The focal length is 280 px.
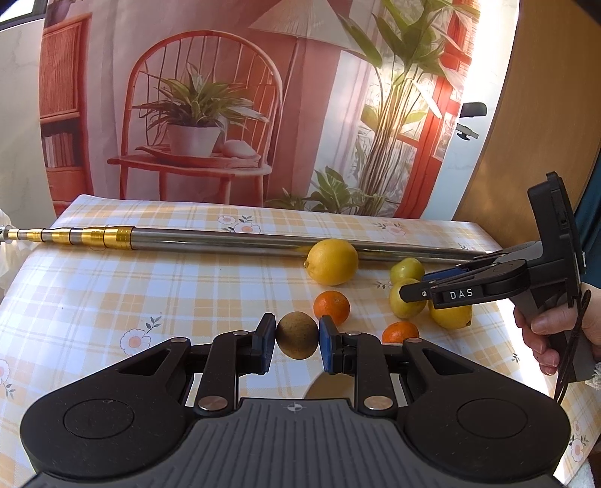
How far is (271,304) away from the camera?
0.981ft

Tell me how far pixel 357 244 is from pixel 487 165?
510 mm

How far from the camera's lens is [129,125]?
588 mm

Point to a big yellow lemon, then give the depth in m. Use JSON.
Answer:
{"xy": [332, 262], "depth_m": 0.313}

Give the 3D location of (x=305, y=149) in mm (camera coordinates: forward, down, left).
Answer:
(708, -274, -26)

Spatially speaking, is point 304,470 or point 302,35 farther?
point 302,35

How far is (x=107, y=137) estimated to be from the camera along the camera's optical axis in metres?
0.592

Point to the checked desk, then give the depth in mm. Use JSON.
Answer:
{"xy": [113, 293], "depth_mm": 261}

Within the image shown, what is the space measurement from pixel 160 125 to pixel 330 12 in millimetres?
507

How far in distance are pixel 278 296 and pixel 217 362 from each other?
0.231 meters

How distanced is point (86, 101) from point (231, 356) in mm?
814

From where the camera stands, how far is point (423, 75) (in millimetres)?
580

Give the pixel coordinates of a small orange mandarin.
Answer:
(331, 307)

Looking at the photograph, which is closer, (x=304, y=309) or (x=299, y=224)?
(x=304, y=309)

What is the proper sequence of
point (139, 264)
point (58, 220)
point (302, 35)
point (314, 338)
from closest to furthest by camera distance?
point (314, 338) → point (139, 264) → point (58, 220) → point (302, 35)

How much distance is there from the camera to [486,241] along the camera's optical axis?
0.551 meters

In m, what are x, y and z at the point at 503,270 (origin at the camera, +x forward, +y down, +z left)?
(0.171, 0.013, -0.158)

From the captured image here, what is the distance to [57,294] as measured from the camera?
233 millimetres

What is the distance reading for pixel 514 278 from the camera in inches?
6.32

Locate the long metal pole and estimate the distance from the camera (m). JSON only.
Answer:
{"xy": [225, 242], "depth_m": 0.338}

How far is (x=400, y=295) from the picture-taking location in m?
0.284
